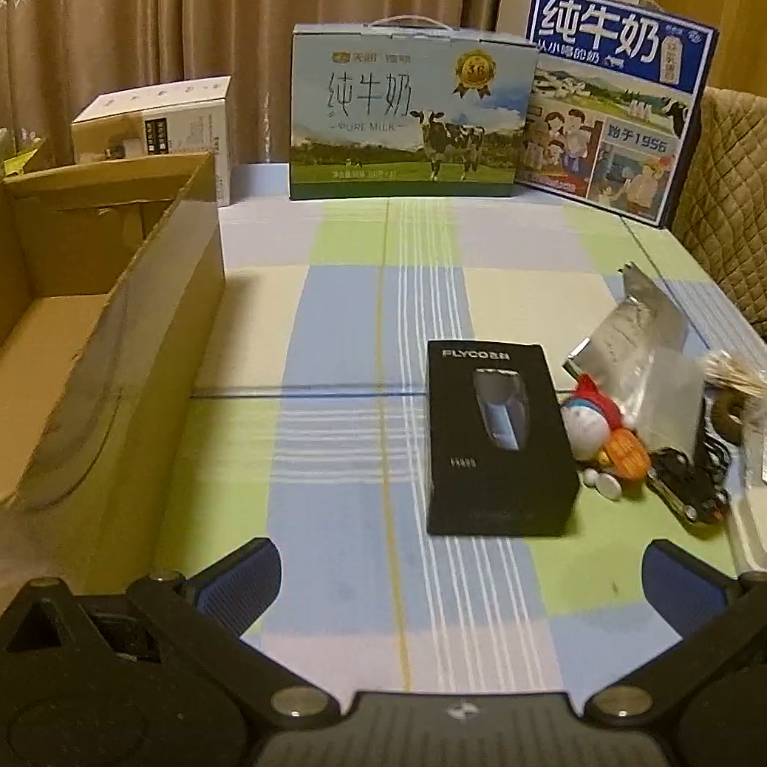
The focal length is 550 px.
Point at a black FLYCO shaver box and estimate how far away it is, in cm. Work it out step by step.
Pixel: (503, 465)
Endpoints: (429, 437), (567, 438)
Apparent size = √((567 − 429)² + (438 − 437)²) = 138 px
True size ≈ 7.8 cm
Depth = focal length × true size ÷ apparent size = 550 × 7.8 ÷ 138 = 31.1 cm
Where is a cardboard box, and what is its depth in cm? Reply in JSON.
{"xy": [182, 115], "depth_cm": 46.6}
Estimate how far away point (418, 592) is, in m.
0.274
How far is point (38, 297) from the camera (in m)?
0.401
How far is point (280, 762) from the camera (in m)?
0.048
